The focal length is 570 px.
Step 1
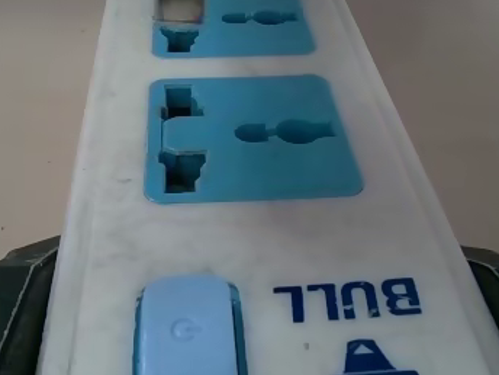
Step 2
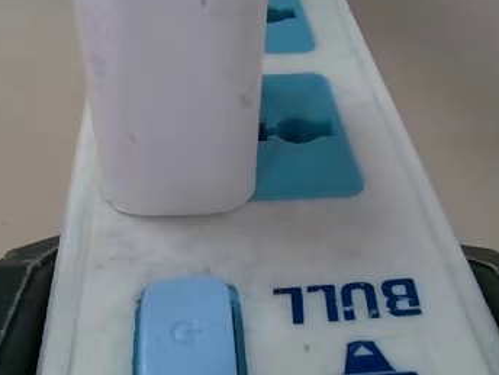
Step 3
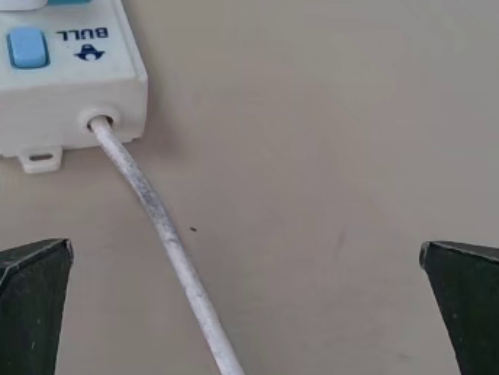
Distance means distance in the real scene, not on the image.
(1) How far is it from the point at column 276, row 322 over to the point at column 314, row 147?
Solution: I'd say 87 millimetres.
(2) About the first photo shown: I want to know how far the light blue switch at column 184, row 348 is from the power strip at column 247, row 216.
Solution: Close to 21 millimetres.
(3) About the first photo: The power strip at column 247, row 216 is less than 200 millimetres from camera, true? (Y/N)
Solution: Y.
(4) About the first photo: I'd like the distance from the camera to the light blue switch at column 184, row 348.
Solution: It's about 64 millimetres away.
